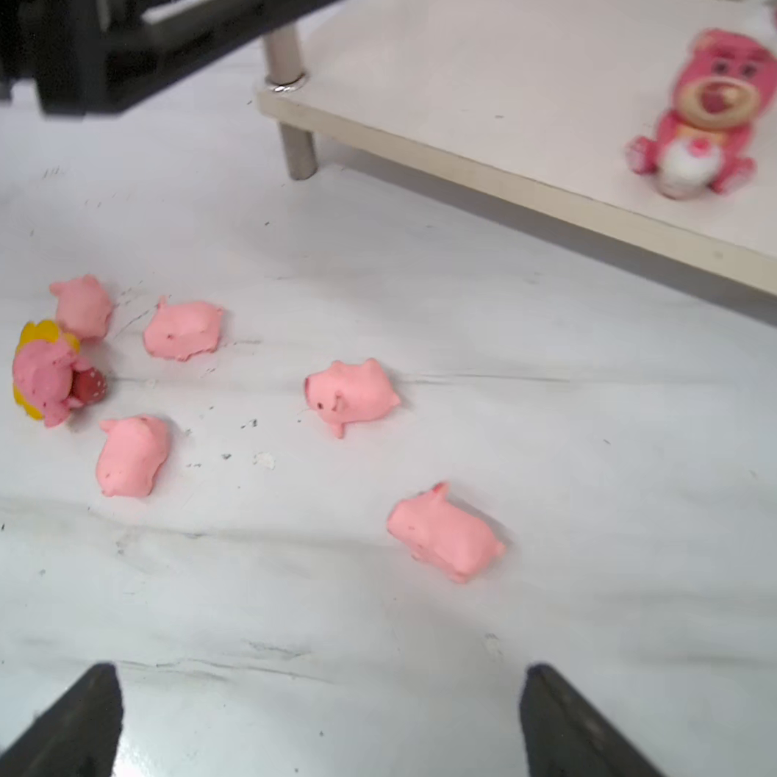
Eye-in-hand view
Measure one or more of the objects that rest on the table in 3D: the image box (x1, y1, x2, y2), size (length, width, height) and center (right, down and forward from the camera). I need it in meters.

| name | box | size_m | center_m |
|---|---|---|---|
| pink plastic toy | [304, 359, 401, 438] | [0.044, 0.024, 0.030] | [-0.019, 0.007, 0.265] |
| pink plastic toy | [96, 415, 170, 498] | [0.037, 0.031, 0.026] | [-0.134, 0.039, 0.249] |
| pink and yellow figurine | [12, 320, 107, 428] | [0.060, 0.045, 0.042] | [-0.201, -0.007, 0.272] |
| pink plastic toy | [143, 298, 223, 361] | [0.045, 0.023, 0.029] | [-0.123, -0.029, 0.292] |

